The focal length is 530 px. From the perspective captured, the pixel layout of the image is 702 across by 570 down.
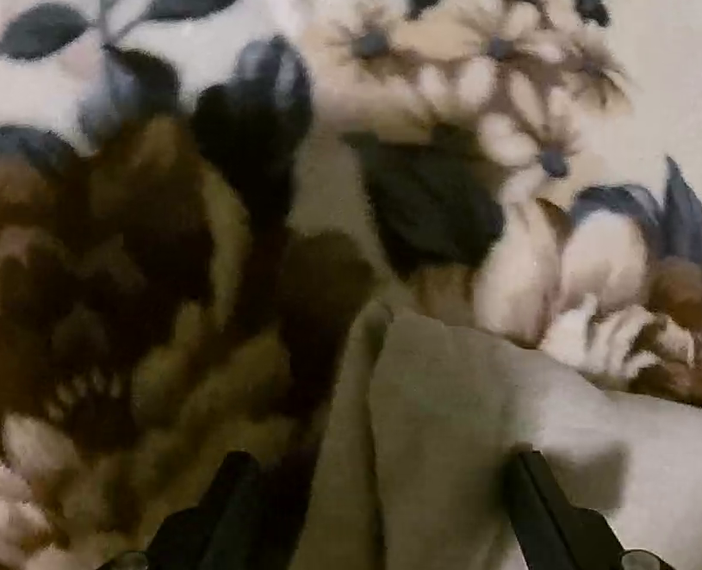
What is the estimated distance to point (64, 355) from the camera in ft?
0.364

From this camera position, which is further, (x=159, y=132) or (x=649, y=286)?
(x=649, y=286)

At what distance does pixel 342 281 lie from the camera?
0.134 m

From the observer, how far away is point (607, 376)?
164mm

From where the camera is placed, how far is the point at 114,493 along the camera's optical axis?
11.2 centimetres

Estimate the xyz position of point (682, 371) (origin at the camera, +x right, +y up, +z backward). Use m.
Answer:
(0.130, -0.033, -0.177)

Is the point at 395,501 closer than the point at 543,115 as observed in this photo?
Yes

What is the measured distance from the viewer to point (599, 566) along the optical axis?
0.239 feet

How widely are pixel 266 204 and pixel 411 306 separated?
4.6 centimetres

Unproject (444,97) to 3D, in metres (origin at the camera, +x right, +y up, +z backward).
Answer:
(0.027, 0.055, -0.147)

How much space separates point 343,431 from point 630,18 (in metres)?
0.197

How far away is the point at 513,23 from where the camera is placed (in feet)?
0.517

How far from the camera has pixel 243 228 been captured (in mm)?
127

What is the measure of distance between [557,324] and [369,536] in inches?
3.40

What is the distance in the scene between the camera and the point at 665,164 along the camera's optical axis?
0.178 metres

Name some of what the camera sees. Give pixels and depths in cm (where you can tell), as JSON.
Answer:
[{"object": "floral blanket", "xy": [102, 218], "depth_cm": 11.6}, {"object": "small cream garment", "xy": [514, 563]}]

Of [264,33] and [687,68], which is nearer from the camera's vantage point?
[264,33]
